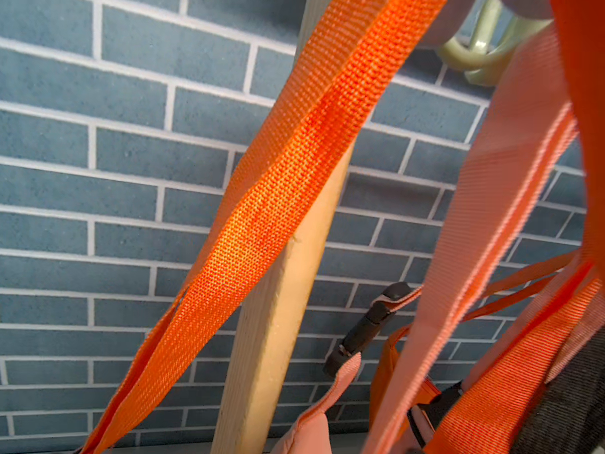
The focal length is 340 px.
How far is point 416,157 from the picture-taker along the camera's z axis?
0.405 m

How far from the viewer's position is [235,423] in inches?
6.88

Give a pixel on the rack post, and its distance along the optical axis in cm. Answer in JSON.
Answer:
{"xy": [263, 337], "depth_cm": 15.3}

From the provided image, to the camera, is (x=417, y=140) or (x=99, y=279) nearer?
(x=99, y=279)

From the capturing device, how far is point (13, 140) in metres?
0.244

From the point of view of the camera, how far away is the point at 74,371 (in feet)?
1.096

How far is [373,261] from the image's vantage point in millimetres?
441

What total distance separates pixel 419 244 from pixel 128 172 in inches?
13.70

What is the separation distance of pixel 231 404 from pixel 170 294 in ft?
0.642

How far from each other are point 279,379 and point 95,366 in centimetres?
30.2

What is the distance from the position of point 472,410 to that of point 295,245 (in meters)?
0.159

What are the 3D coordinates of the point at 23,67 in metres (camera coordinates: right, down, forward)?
(-0.212, -0.115, 0.232)

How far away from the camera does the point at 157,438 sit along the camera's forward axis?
420 millimetres

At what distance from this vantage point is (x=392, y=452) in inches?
9.29

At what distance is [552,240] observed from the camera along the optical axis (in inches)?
21.00

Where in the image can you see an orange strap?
(284, 174)

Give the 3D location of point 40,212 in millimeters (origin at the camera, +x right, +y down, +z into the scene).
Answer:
(-238, -14, 269)

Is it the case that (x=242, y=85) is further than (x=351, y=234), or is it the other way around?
(x=351, y=234)

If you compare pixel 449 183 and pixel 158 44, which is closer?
pixel 158 44
